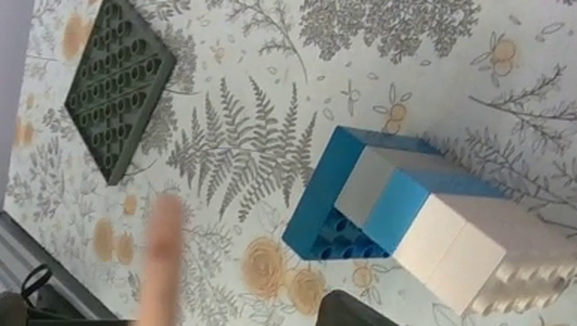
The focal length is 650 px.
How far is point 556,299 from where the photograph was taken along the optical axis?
0.295 metres

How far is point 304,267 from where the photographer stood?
0.399 m

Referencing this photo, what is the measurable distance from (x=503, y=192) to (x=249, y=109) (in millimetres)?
188

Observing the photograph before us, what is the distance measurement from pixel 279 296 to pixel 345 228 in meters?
0.119

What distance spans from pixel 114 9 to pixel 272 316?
32.0 centimetres

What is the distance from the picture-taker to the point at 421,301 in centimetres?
34.1

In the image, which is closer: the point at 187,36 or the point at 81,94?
the point at 187,36

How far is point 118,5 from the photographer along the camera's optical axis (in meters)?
0.568

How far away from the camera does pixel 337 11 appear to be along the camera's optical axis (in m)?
0.398

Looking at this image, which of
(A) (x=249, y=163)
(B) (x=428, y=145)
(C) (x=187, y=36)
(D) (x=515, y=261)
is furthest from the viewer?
(C) (x=187, y=36)

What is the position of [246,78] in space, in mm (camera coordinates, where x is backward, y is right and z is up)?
(-451, -30, 58)

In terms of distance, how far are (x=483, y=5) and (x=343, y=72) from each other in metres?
0.086

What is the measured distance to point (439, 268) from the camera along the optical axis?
0.862 feet

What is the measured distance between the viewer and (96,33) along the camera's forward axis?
1.934ft

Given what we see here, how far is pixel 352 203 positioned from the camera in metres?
0.296

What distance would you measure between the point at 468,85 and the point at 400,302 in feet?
0.377

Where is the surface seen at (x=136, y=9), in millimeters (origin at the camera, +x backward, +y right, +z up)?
(-562, -134, 134)

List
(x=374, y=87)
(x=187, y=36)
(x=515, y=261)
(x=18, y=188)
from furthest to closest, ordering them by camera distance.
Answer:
(x=18, y=188), (x=187, y=36), (x=374, y=87), (x=515, y=261)

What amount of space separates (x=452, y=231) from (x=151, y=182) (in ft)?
1.041

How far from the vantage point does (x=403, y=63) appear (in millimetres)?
362

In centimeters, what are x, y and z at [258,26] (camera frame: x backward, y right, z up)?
(-44.7, -2.2, 9.2)

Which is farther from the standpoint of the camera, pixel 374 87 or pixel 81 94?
pixel 81 94

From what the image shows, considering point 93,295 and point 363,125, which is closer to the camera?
point 363,125
